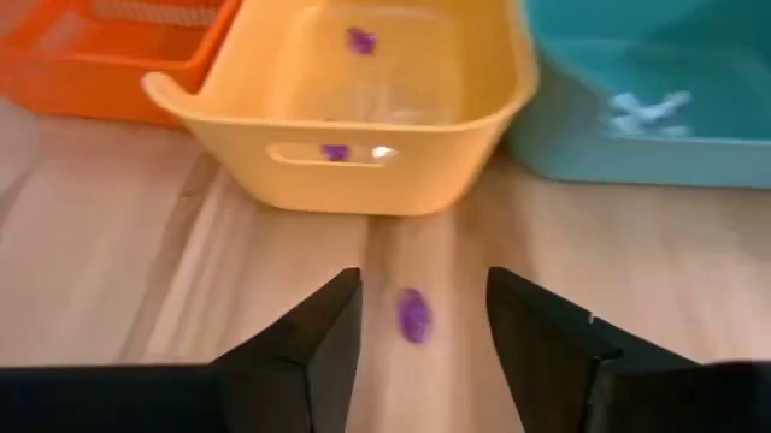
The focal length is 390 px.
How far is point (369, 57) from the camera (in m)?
0.261
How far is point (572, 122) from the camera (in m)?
0.165
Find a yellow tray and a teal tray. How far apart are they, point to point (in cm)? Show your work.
Yellow tray: at (360, 114), depth ≈ 23.6 cm
Teal tray: at (652, 108), depth ≈ 23.4 cm
Difference in the image plane ≈ 17.6 cm
Depth difference = 23.6 - 23.4 = 0.2 cm
Distance = √(difference in the image plane² + depth difference²) = √(17.6² + 0.2²) = 17.6 cm
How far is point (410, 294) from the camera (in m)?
0.182
